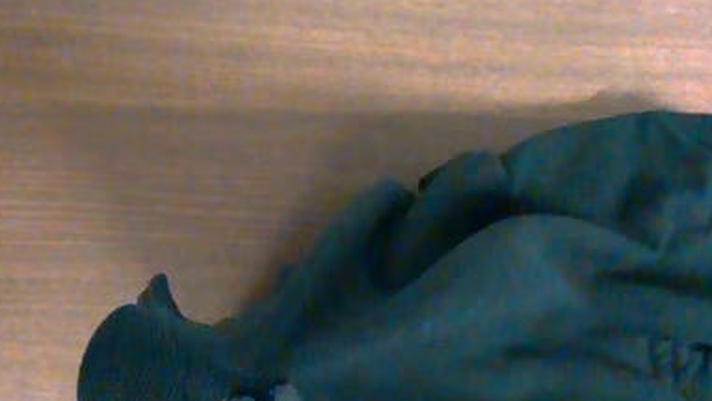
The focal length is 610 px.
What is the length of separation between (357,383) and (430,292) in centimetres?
7.2

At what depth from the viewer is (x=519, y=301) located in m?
0.398

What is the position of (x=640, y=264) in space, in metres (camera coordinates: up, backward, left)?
(-0.043, -0.432, -0.187)

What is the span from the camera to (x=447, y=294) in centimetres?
38.7

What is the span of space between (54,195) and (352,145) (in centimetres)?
22.1

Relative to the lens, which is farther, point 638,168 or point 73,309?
point 638,168

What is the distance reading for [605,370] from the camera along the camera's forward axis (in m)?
0.413

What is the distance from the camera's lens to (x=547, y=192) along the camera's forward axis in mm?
440

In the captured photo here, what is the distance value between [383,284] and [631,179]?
0.191m

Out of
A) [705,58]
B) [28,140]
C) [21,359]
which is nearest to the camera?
[21,359]

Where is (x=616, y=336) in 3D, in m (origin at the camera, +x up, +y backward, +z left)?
(-0.090, -0.421, -0.168)

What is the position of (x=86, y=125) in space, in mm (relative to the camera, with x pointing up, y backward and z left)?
(56, -422, 199)

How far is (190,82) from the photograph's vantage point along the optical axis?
44.2 cm

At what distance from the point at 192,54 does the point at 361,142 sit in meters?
0.144

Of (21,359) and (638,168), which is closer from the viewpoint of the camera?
(21,359)

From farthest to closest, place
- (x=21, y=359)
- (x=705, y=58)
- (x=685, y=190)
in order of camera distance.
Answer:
(x=705, y=58), (x=685, y=190), (x=21, y=359)

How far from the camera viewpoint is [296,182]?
1.452ft

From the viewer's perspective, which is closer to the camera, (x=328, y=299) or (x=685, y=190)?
(x=328, y=299)

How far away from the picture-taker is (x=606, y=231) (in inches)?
16.78

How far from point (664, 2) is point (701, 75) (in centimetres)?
6.5

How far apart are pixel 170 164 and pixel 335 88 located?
0.137 meters

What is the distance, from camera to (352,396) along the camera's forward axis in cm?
37.6

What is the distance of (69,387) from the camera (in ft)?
1.277
